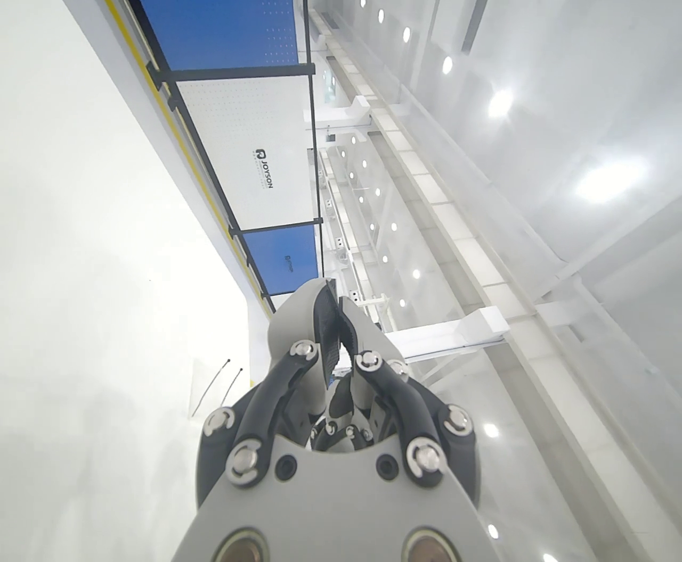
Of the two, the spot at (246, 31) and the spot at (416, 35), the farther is the spot at (416, 35).
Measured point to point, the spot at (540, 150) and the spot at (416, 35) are three hundred sixty-six centimetres apart.
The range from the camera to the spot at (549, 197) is two hundred eighty-four centimetres.
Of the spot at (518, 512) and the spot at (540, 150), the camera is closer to the spot at (540, 150).
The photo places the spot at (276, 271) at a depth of three hundred twenty-nine centimetres.
